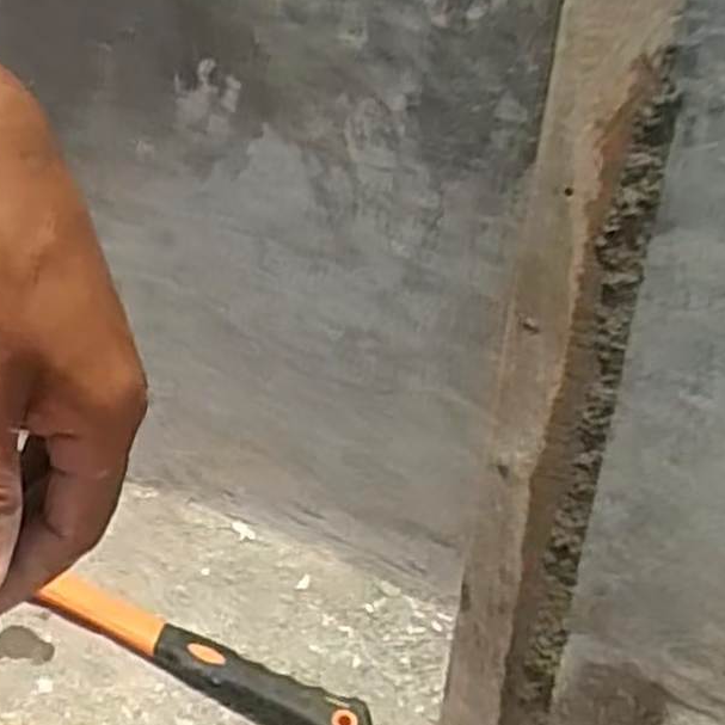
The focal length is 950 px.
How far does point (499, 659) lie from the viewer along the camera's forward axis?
1.535 feet

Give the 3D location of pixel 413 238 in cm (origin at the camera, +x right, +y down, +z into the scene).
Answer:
(2.8, -6.8, 52.8)

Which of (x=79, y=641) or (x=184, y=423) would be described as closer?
(x=79, y=641)

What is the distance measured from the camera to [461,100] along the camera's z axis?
1.581ft

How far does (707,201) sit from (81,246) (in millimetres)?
298

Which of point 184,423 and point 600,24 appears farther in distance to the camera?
point 184,423

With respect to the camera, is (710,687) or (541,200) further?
(710,687)

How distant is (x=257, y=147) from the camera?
1.761 feet

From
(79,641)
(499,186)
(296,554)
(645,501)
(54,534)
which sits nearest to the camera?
(54,534)

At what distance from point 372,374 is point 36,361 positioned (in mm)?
315

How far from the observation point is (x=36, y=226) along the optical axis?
282 millimetres

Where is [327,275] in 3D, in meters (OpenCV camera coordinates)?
(-0.021, -0.051, 0.559)

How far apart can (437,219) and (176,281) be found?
0.181 meters

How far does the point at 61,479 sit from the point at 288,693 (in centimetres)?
31.6

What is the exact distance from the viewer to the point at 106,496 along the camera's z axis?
1.024ft

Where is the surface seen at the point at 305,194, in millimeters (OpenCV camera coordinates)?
(-33, -96, 543)

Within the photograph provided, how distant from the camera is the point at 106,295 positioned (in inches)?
12.14

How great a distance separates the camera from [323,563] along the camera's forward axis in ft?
2.179

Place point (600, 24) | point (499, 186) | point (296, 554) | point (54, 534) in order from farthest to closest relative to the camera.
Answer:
1. point (296, 554)
2. point (499, 186)
3. point (600, 24)
4. point (54, 534)

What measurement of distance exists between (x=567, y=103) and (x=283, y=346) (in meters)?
0.251

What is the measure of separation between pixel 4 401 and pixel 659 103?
11.15 inches

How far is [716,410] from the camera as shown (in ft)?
1.656

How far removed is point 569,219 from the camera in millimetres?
417
